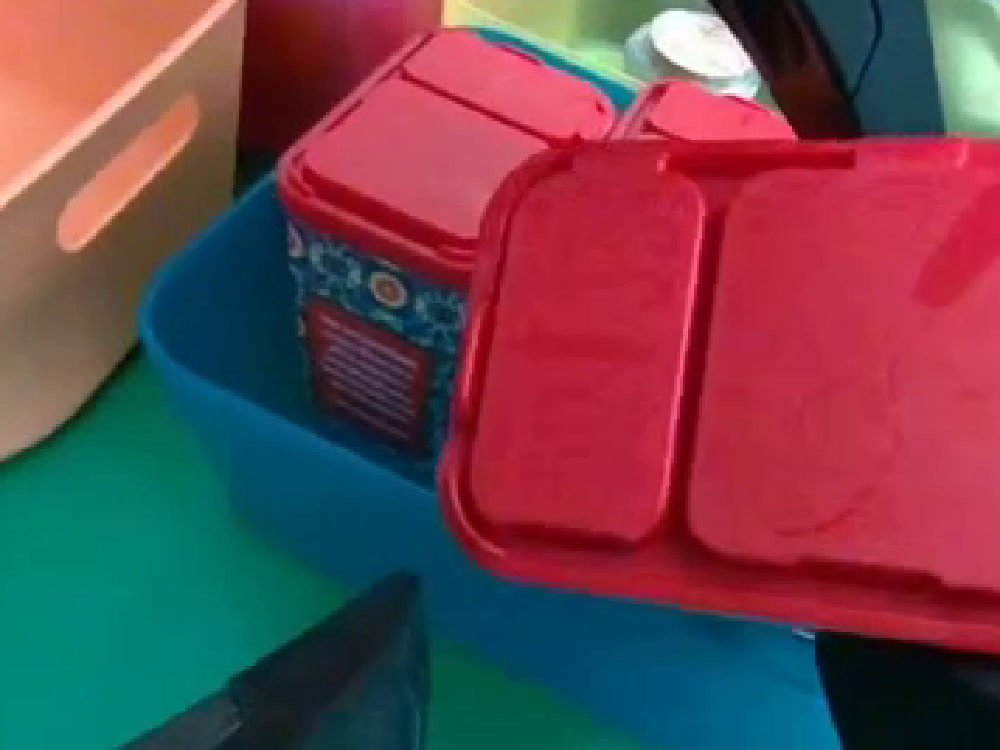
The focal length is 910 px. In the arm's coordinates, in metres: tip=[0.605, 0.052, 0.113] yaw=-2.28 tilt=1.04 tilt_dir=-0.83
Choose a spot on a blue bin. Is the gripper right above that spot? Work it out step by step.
Blue bin: at (703, 681)
Where the gripper would land: (644, 610)
Offset right in the image ≈ 0.026 m
Offset up in the image ≈ 0.016 m (measured parallel to the ground, though from here the point appears below the landing spot)
Image right, in the arm's axes = (cos(yaw), sin(yaw)) = (cos(-2.28), sin(-2.28)) = (-0.651, -0.759)
Image up, in the arm's axes = (-sin(yaw), cos(yaw)) = (0.759, -0.651)
Move = offset right × image right + offset up × image up = 0.026 × (-0.651, -0.759) + 0.016 × (0.759, -0.651) = (-0.005, -0.030) m
New position = tip + move = (0.605, 0.052) + (-0.005, -0.030) = (0.600, 0.022) m
Length of the move = √((-0.005)² + (-0.030)²) = 0.030 m
Lined up (within 0.02 m)? 0.030 ≥ 0.02, so no
